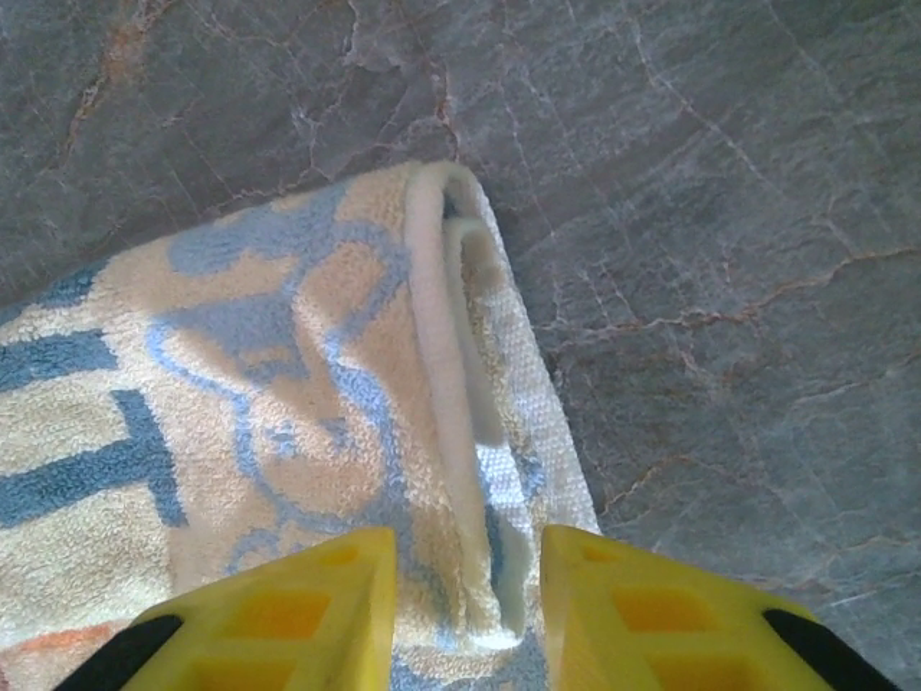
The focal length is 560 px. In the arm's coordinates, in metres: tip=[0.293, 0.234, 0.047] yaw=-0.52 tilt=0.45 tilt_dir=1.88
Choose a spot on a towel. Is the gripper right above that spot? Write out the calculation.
Towel: pixel (289, 389)
Where the gripper would land: (469, 551)
Gap right in the picture ~ -0.038 m
Gap up in the picture ~ 0.023 m
Picture right, in the arm's axes = (cos(yaw), sin(yaw)) = (cos(-0.52), sin(-0.52)) = (0.868, -0.497)
Picture up, in the arm's axes = (-sin(yaw), cos(yaw)) = (0.497, 0.868)
Move = gap right * picture right + gap up * picture up = -0.038 * (0.868, -0.497) + 0.023 * (0.497, 0.868) = (-0.022, 0.039) m
Goal = tip + move = (0.293, 0.234) + (-0.022, 0.039) = (0.271, 0.273) m
Length of the move = sqrt((-0.022)**2 + 0.039**2) = 0.045 m
Lined up (within 0.02 m)? 0.045 >= 0.02, so no
